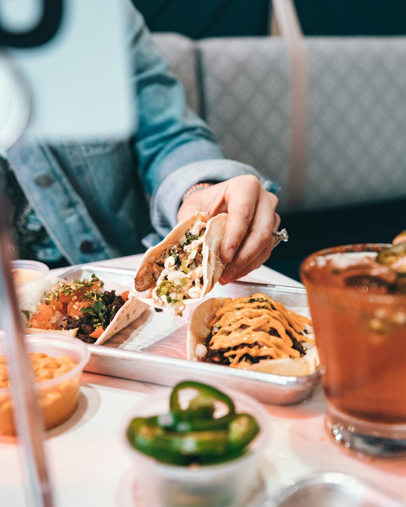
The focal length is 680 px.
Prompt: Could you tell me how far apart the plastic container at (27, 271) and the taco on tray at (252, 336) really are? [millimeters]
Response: My estimate is 341 millimeters.

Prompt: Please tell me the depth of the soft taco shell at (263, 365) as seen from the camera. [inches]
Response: Estimated at 23 inches.

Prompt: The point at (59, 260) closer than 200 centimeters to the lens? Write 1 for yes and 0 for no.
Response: 1

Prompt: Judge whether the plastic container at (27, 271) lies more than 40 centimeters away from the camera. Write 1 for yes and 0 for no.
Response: 1

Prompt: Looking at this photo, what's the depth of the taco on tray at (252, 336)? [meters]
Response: Looks like 0.62 meters.

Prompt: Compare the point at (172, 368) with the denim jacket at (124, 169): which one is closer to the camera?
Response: The nearer one is the point at (172, 368).

